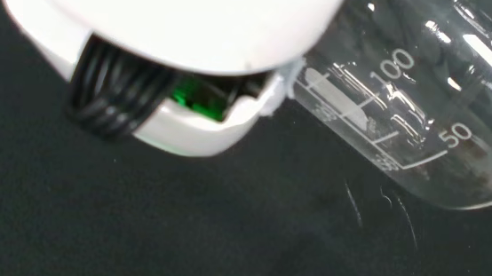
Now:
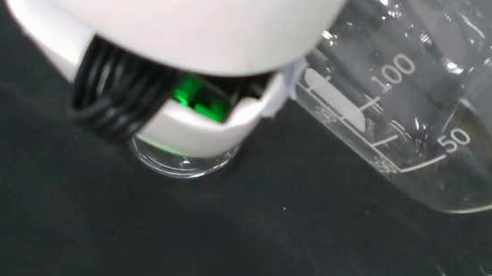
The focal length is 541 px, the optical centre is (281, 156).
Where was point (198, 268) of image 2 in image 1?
[110, 159]
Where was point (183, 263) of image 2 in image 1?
[93, 151]
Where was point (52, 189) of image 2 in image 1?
out of view
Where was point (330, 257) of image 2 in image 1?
[246, 166]
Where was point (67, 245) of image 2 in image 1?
out of view
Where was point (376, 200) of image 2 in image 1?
[300, 116]
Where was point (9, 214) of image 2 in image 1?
out of view
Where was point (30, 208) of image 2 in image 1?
out of view
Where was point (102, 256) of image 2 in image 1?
out of view
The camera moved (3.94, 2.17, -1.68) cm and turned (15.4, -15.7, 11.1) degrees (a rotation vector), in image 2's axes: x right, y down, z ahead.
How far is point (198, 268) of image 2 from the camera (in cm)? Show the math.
Same point in image 1: (110, 159)
Lens distortion: small
With the camera's turn undone = (110, 159) rotated by (-15.4, 15.7, -11.1) degrees = (278, 324)
Shift in x = 278 − 198 = 80 px
Pixels from centre = 278 − 281 = -3 px
Depth = (focal length × move right − pixels from centre × move ahead) / shift = (541 × 3.94 − (-3) × (-1.68)) / 80 = (2131.54 − 5.04) / 80 = 2126.5 / 80 = 26.6 cm
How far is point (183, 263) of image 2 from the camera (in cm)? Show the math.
Same point in image 1: (93, 151)
Lens distortion: small
With the camera's turn undone = (93, 151) rotated by (-15.4, 15.7, -11.1) degrees = (261, 318)
Shift in x = 261 − 183 = 78 px
Pixels from centre = 261 − 281 = -20 px
Depth = (focal length × move right − pixels from centre × move ahead) / shift = (541 × 3.94 − (-20) × (-1.68)) / 78 = (2131.54 − 33.6) / 78 = 2097.94 / 78 = 26.9 cm
